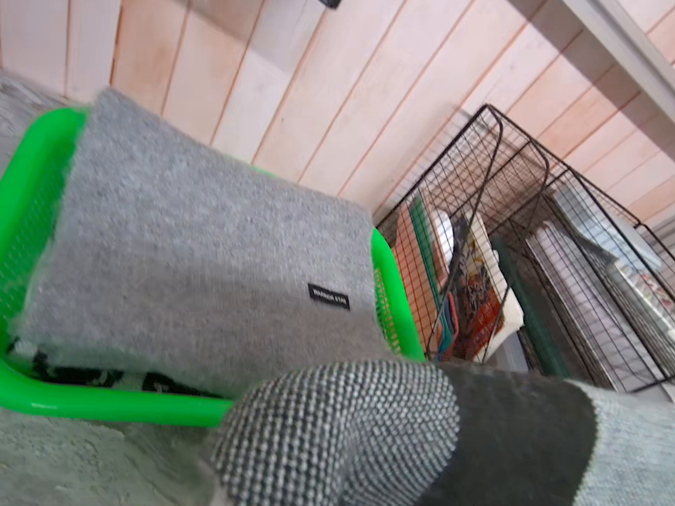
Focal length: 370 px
* **estimated depth of the grey cloth at pixel column 188, row 250:** 0.281 m.
* **true length of the grey cloth at pixel column 188, row 250:** 0.264 m.
